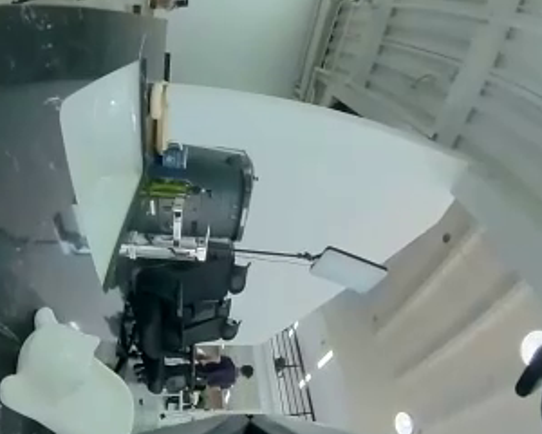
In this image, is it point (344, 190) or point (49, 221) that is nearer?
point (49, 221)

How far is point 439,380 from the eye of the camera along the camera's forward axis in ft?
17.430

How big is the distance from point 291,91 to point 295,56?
0.627 m

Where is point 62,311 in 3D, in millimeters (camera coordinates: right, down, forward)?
(-245, 101, 253)

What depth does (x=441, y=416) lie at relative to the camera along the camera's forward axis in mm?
4837

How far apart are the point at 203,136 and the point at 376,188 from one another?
1256mm

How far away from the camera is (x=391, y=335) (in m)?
7.182

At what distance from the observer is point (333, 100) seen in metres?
3.855

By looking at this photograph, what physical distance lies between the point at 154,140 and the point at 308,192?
4.341 ft

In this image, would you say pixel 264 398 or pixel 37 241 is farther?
pixel 264 398

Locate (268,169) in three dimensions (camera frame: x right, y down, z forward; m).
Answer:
(-0.015, -0.311, 1.798)

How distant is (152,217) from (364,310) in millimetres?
8538

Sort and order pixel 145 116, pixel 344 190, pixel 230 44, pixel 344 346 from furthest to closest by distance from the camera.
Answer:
pixel 344 346, pixel 230 44, pixel 344 190, pixel 145 116

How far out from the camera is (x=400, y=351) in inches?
264.63

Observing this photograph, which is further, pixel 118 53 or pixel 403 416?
pixel 403 416

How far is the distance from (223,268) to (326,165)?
1053mm

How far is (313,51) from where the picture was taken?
4.499m

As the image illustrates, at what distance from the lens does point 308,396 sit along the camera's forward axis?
6789 mm

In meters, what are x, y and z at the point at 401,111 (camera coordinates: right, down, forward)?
(1.229, -1.031, 2.519)

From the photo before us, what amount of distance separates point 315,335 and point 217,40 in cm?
814.8

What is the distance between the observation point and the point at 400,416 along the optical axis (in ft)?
14.974

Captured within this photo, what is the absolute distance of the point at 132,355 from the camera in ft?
6.479

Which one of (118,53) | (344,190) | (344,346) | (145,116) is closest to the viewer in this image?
(118,53)
